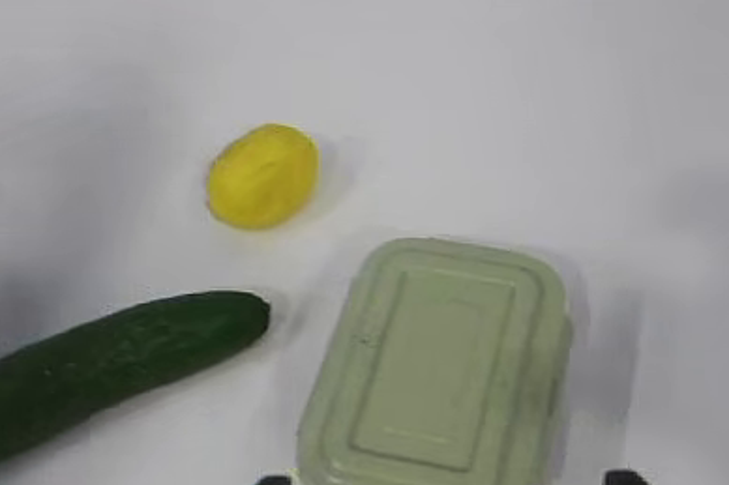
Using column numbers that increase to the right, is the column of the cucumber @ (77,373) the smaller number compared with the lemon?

yes

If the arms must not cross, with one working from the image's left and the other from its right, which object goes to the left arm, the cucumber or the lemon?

the cucumber

